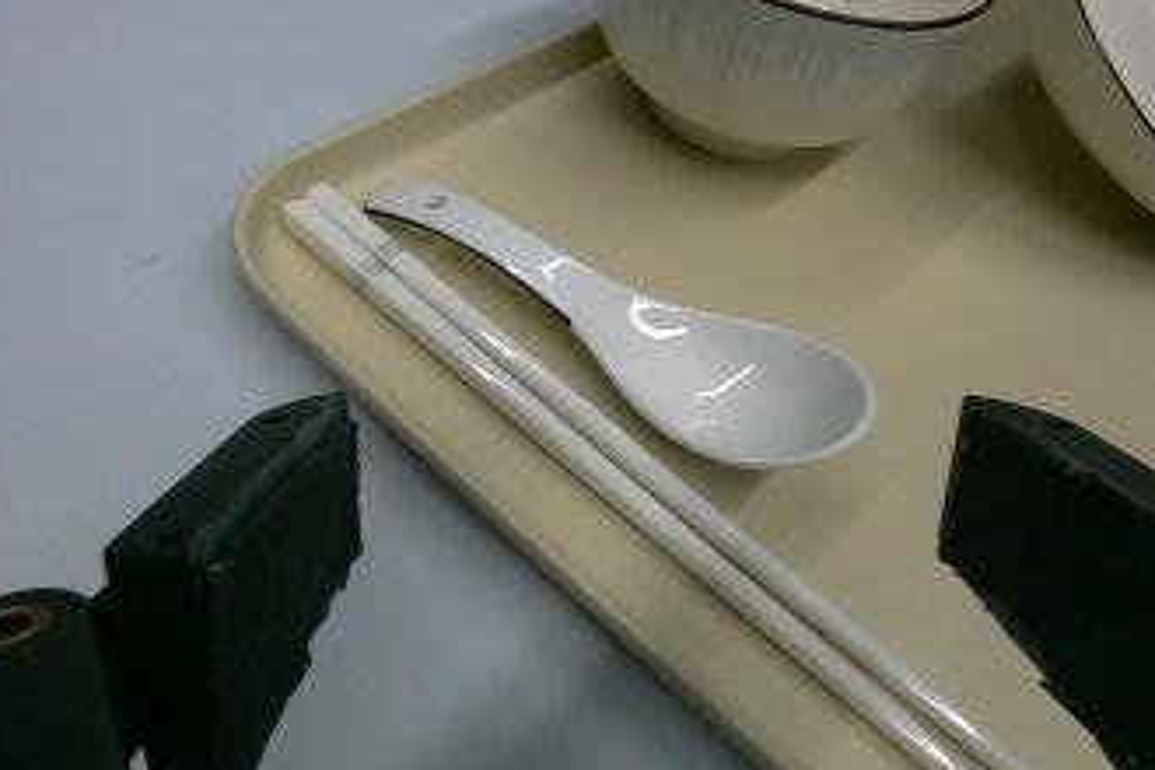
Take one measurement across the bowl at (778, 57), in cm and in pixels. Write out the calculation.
Real span ≈ 8.8 cm
Edges: (621, 63), (943, 63)
Span in pixels = 943 - 621 = 322 px
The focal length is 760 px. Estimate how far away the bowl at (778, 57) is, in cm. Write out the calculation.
Depth = focal length × real span / span in pixels = 760 × 8.8 / 322 = 20.8 cm
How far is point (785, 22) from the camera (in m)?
0.184
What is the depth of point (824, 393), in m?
0.175
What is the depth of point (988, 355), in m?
0.211
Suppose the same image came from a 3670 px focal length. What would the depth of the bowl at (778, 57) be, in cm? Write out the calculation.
Depth = focal length × real span / span in pixels = 3670 × 8.8 / 322 = 100.3 cm
